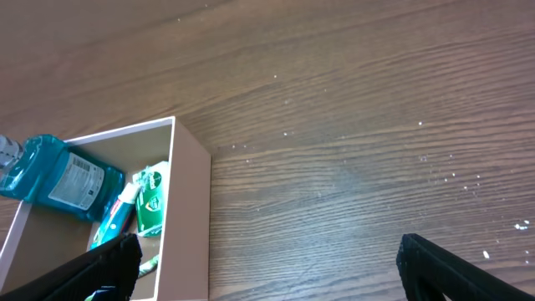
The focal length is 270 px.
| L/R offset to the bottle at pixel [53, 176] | left by 24.3 centimetres |
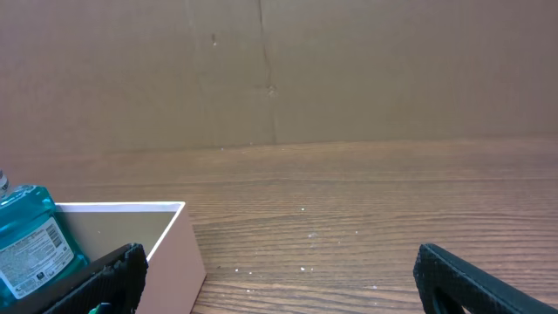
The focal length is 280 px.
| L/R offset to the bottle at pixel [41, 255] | left by 23.4 centimetres |
